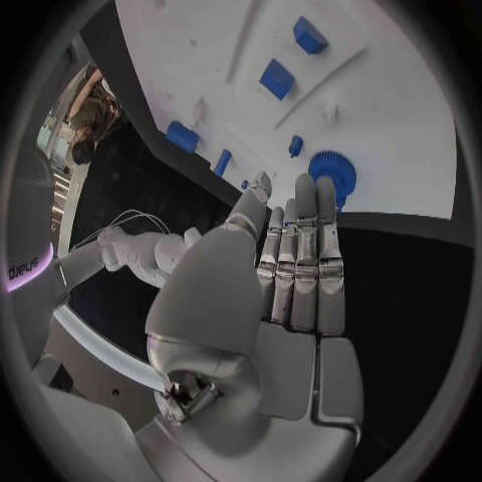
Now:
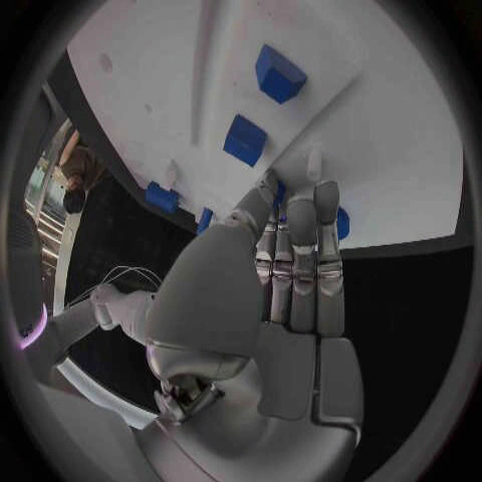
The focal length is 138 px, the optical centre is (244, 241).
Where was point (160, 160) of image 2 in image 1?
[190, 94]
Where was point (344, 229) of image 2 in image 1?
[351, 182]
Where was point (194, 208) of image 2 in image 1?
[212, 152]
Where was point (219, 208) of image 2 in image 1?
[238, 151]
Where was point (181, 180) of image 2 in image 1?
[205, 120]
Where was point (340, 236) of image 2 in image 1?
[348, 191]
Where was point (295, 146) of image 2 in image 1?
[315, 94]
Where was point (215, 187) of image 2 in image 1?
[239, 126]
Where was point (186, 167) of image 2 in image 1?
[215, 103]
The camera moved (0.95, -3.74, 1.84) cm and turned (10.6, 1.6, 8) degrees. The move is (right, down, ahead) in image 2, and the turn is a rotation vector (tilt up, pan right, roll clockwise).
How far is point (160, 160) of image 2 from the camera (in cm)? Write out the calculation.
Match in image 1: (190, 94)
Lens distortion: too large to triangulate
Depth by eye: about 14.2 cm
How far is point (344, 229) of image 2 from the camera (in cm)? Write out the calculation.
Match in image 1: (351, 182)
Lens distortion: too large to triangulate
Depth by eye: about 12.1 cm
